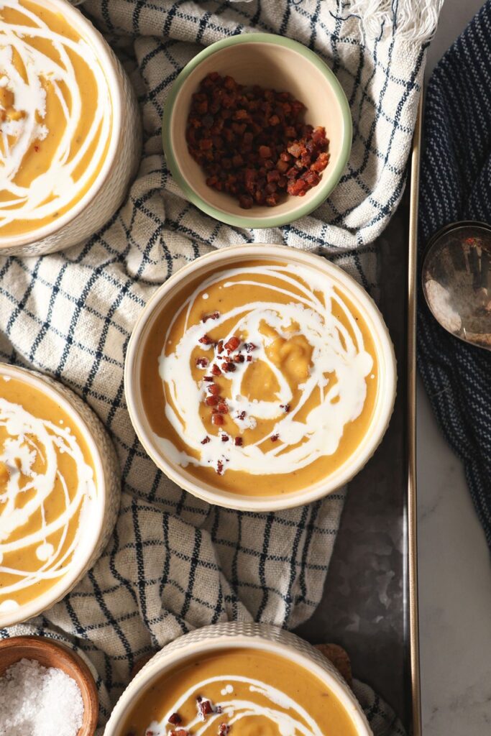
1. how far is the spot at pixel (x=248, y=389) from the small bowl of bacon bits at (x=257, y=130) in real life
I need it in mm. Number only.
133
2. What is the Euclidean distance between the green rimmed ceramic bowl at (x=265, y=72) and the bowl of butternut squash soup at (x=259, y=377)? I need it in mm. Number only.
157
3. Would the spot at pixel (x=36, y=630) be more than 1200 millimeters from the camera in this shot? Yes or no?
no
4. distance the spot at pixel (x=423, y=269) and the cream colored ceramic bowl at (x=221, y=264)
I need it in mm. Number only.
106
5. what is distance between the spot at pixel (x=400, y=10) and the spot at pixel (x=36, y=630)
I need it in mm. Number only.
352
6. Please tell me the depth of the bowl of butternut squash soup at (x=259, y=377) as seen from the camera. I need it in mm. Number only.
534
